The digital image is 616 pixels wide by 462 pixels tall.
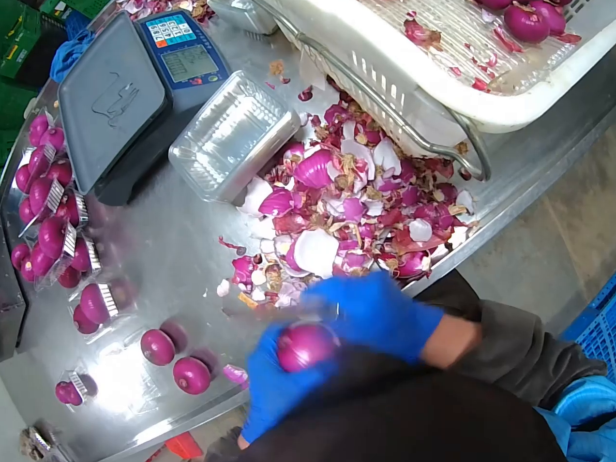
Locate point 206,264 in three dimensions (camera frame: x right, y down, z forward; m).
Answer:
(-0.181, 0.057, 0.510)

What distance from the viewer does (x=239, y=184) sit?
44.2cm

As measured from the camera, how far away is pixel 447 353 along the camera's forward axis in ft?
0.865

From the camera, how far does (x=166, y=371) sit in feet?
1.805

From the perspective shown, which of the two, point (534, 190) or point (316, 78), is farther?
point (534, 190)

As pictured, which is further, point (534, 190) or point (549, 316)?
point (549, 316)

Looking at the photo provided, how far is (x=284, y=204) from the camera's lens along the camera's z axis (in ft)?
1.436

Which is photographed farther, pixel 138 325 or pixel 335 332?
pixel 138 325

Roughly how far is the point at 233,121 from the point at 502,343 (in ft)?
1.559

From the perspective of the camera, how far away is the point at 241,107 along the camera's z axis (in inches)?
17.43

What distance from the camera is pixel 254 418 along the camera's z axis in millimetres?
274

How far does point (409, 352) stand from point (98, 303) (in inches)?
24.01

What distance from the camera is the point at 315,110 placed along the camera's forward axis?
1.532 ft

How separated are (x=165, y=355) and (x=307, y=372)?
37.4cm

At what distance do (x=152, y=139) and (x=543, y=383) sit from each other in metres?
0.625

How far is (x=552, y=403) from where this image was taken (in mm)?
174

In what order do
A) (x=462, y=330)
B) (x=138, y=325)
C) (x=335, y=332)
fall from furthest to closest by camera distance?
(x=138, y=325) → (x=335, y=332) → (x=462, y=330)

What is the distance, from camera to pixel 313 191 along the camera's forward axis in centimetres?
41.6

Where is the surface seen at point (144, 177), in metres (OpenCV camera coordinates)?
(-0.348, -0.117, 0.559)

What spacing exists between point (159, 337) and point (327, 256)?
364mm

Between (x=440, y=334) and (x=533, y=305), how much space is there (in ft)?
5.036

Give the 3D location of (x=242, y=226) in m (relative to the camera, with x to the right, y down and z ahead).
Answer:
(-0.110, -0.009, 0.493)

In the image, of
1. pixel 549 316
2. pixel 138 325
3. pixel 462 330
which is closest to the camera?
pixel 462 330
